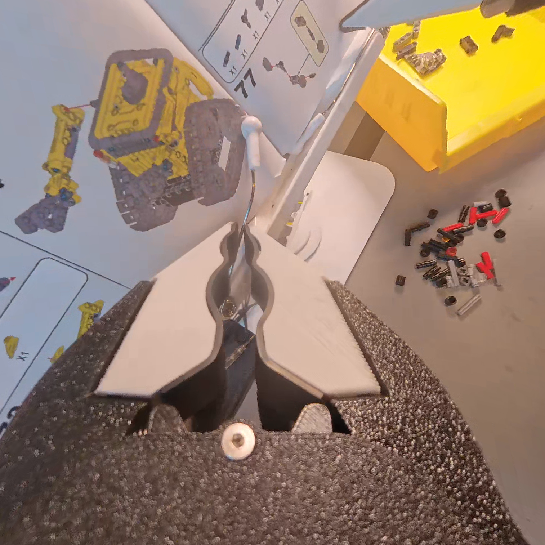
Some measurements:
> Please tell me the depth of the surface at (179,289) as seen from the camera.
3.6 in
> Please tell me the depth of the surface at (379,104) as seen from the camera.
11.9 in
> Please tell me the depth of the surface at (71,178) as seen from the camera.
3.8 in
